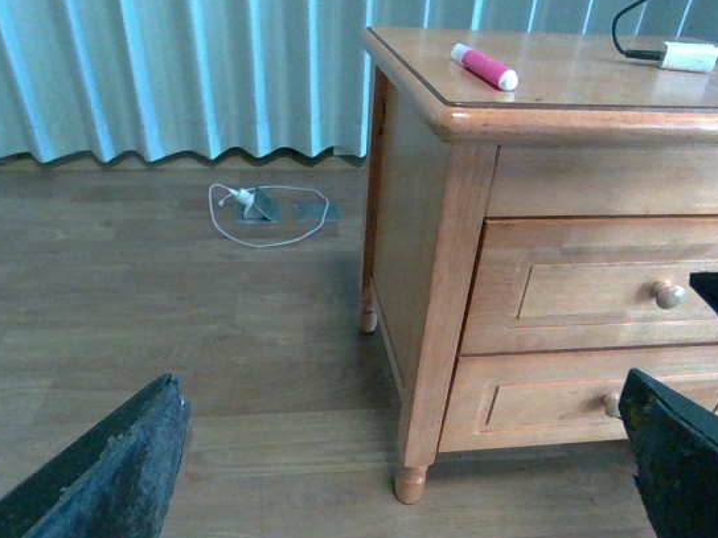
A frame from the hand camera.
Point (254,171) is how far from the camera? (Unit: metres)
1.604 m

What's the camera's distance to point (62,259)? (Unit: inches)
44.7 in

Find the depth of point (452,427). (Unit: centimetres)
57.7 cm

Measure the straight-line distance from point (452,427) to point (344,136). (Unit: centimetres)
118.8 cm

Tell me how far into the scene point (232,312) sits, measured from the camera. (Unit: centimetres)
100.0 cm

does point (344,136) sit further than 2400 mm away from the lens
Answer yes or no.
no

